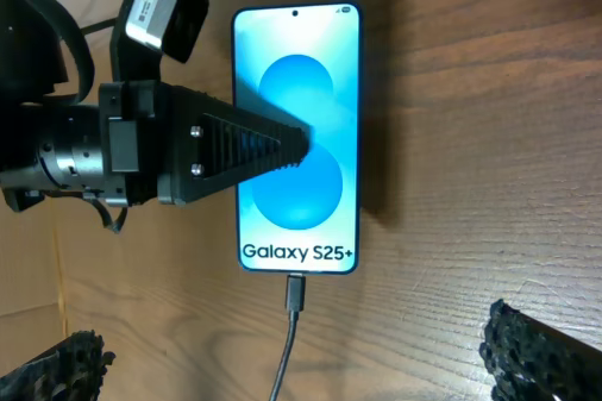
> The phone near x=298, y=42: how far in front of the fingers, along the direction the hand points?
16.4 centimetres
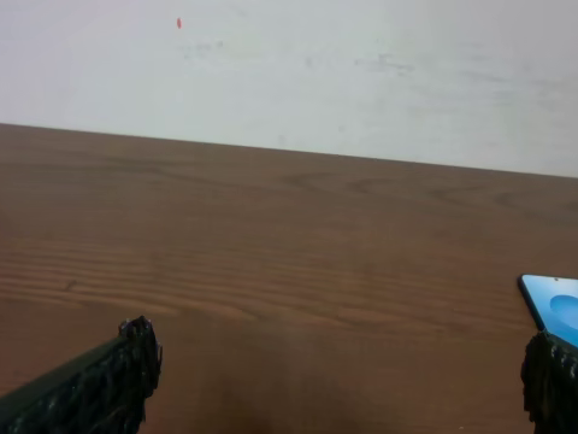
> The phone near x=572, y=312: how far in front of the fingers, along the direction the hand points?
20.4 centimetres
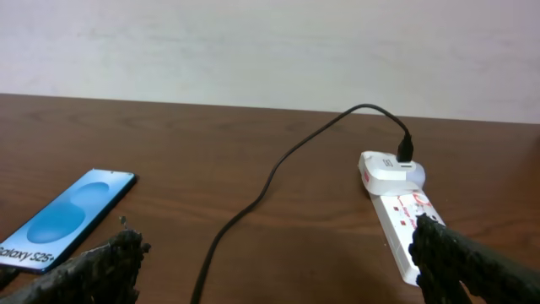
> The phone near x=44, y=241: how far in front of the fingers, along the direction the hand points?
14.2 centimetres
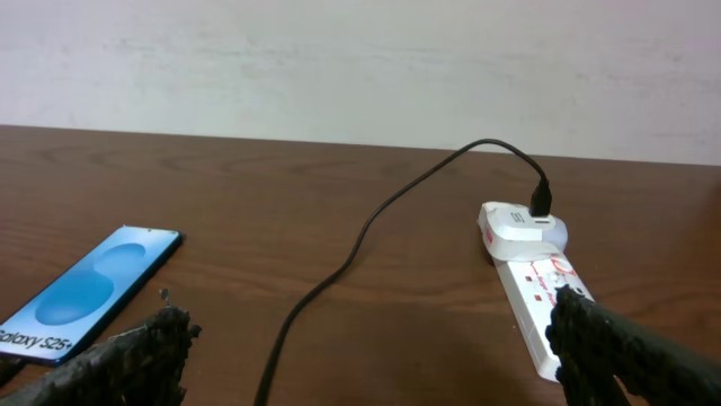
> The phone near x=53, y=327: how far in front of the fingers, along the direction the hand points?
13.8 centimetres
